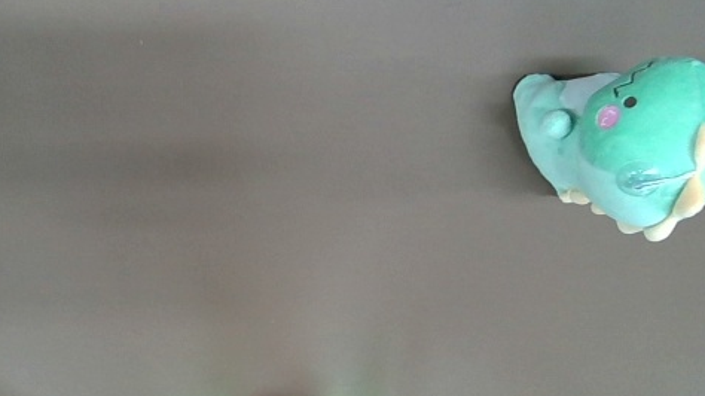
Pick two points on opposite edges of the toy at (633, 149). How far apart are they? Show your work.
Real size ≈ 12.2 cm
Edges: (624, 75), (644, 234)
Size in pixels = √((644 - 624)² + (234 - 75)²) = 160 px
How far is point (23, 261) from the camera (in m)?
0.636
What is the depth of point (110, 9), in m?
0.521
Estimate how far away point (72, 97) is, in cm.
55.7
